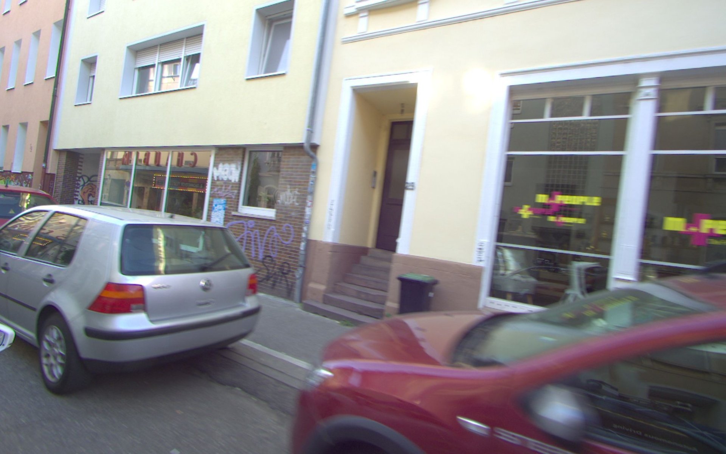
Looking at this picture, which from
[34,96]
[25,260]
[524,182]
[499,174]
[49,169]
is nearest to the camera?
[25,260]

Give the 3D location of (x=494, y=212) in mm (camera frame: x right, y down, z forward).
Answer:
(1816, -329, 5216)

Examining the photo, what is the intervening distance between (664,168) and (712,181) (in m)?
1.41

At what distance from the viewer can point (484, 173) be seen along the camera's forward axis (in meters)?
5.30

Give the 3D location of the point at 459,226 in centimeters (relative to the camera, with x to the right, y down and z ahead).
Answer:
(138, -14, 541)

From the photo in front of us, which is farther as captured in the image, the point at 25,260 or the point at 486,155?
the point at 486,155

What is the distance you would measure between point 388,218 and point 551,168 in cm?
459

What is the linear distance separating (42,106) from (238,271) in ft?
48.5

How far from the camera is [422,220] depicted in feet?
18.8

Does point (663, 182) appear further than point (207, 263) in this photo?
Yes

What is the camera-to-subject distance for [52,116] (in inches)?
493

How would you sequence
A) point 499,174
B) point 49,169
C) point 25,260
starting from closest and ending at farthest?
point 25,260 < point 499,174 < point 49,169

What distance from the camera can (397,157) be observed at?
8147mm

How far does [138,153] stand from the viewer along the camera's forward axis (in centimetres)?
1013

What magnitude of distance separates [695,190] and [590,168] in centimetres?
314

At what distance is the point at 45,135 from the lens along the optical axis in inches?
521

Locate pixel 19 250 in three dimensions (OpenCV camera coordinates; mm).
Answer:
(-3200, 117, 3460)

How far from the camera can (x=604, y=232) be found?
28.1ft

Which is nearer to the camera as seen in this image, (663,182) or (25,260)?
(25,260)

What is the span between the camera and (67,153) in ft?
40.5

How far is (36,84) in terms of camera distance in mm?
13666

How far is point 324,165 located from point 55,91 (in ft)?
38.5

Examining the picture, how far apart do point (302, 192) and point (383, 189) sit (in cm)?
171
